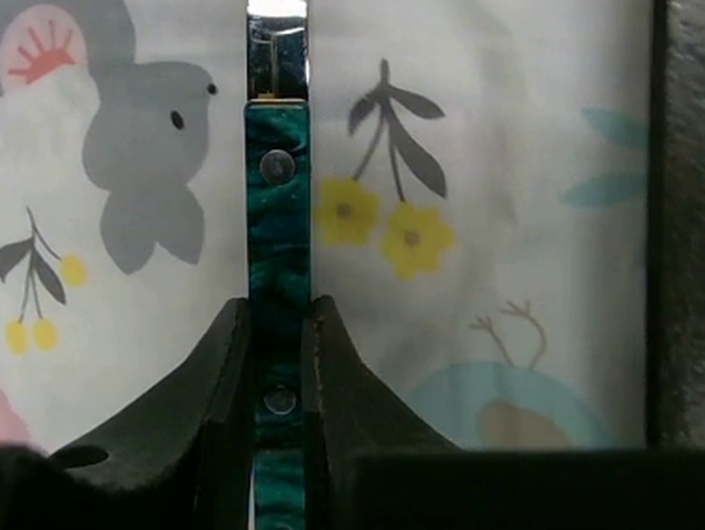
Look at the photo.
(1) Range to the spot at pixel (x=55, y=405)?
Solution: 177 mm
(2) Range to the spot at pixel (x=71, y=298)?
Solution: 169 mm
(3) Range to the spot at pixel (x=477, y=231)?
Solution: 137 mm
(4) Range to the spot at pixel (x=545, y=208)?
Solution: 132 mm
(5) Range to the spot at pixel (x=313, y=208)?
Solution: 146 mm
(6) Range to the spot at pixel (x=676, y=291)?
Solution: 112 mm
